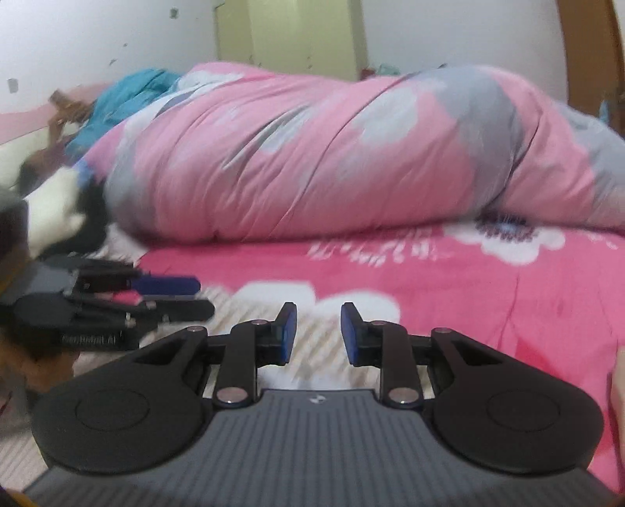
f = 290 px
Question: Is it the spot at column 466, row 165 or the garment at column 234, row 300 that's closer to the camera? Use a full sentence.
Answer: In this photo, of the spot at column 466, row 165 and the garment at column 234, row 300, the one closer to the camera is the garment at column 234, row 300.

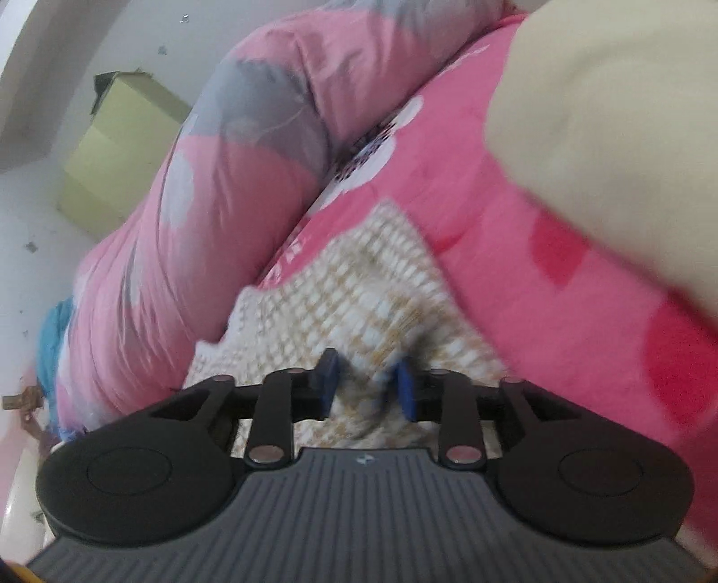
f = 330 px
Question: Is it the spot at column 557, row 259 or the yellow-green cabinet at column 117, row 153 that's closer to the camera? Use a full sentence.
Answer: In this photo, of the spot at column 557, row 259 and the yellow-green cabinet at column 117, row 153, the one closer to the camera is the spot at column 557, row 259.

